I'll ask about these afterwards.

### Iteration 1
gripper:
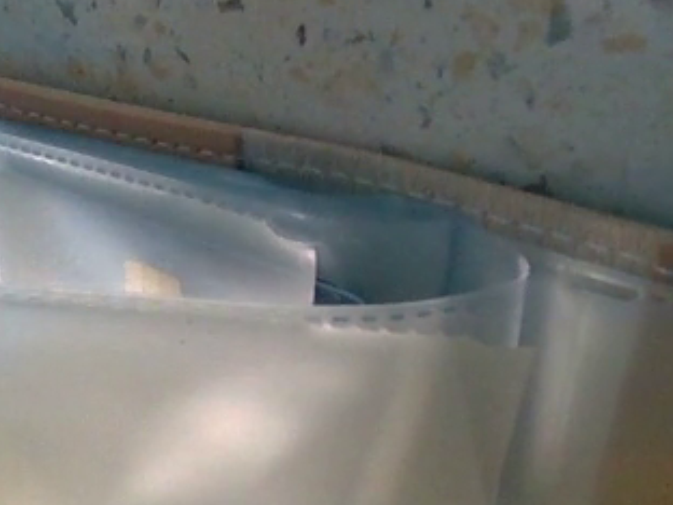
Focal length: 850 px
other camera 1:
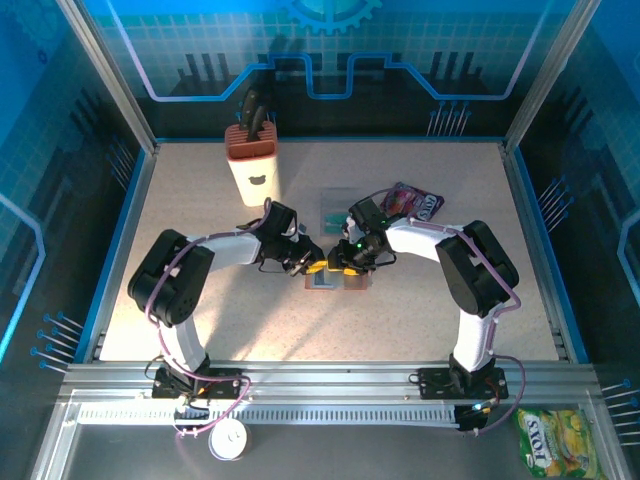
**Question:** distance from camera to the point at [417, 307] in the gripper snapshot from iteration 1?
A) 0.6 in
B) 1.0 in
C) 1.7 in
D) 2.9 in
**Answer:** D) 2.9 in

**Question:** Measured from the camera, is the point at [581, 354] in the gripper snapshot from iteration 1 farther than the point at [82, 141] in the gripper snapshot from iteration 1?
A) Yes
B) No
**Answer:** B) No


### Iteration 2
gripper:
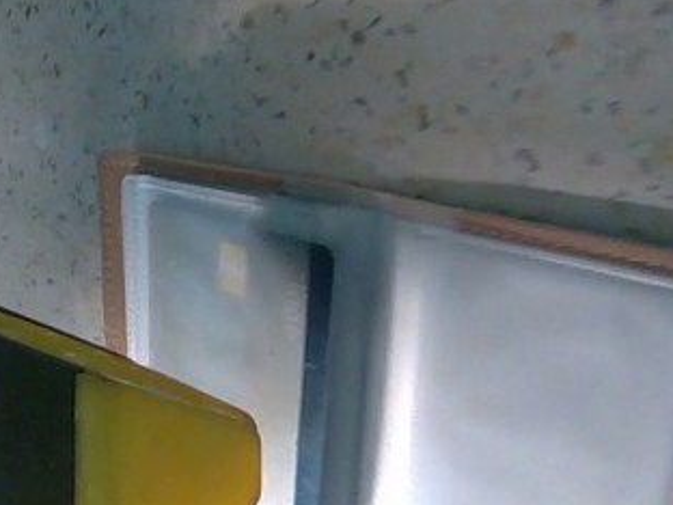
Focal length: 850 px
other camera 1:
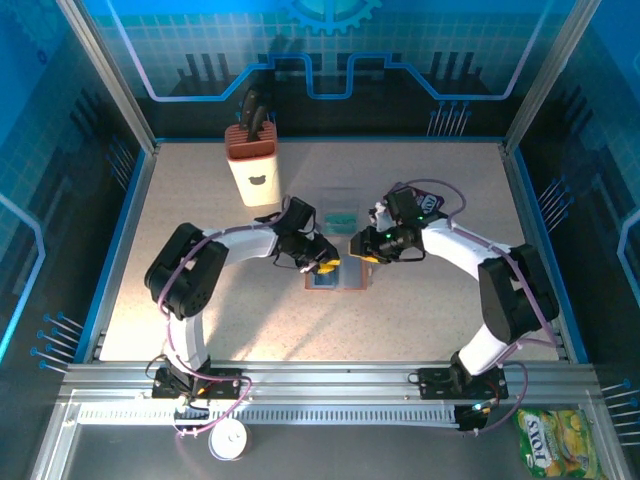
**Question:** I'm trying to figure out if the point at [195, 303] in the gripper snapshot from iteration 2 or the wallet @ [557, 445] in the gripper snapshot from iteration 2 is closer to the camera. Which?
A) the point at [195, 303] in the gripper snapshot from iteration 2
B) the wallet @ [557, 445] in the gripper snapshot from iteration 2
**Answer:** B) the wallet @ [557, 445] in the gripper snapshot from iteration 2

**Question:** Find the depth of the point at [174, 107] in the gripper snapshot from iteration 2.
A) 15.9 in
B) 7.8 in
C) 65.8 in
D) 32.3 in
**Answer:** B) 7.8 in


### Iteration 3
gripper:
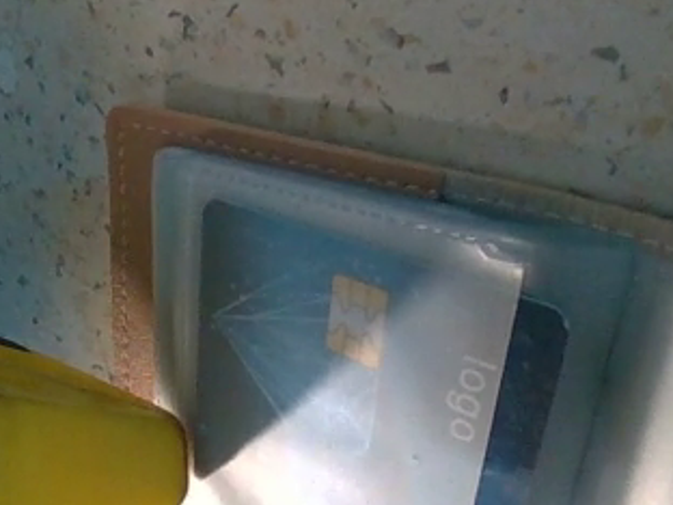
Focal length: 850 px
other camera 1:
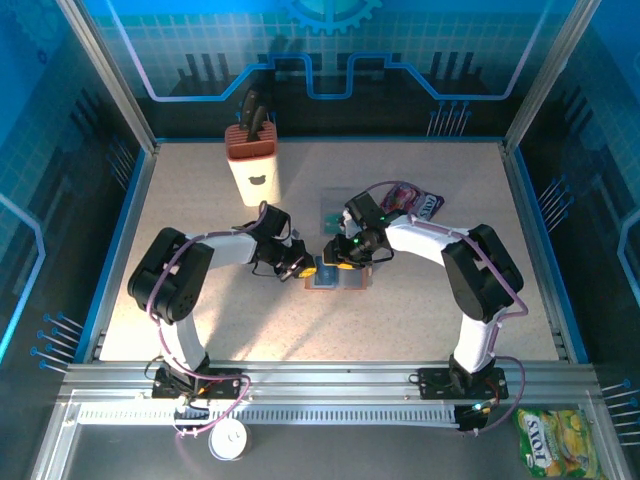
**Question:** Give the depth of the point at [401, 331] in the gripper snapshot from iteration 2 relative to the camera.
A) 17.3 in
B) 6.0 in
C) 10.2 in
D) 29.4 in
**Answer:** B) 6.0 in

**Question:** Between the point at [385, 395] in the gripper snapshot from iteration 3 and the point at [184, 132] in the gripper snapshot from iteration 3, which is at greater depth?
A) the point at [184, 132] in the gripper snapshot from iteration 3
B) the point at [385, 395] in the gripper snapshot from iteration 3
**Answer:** A) the point at [184, 132] in the gripper snapshot from iteration 3

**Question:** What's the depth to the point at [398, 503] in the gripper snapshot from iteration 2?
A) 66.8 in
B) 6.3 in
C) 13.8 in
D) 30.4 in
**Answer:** B) 6.3 in

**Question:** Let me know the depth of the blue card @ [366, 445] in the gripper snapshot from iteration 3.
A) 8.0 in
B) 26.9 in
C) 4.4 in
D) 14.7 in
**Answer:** C) 4.4 in

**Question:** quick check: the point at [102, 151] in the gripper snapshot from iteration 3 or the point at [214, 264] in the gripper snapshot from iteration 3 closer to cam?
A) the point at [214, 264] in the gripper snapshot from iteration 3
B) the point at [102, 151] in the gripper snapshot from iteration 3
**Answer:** A) the point at [214, 264] in the gripper snapshot from iteration 3

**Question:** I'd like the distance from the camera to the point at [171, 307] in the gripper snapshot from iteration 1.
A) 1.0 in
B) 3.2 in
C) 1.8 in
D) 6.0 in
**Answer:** B) 3.2 in

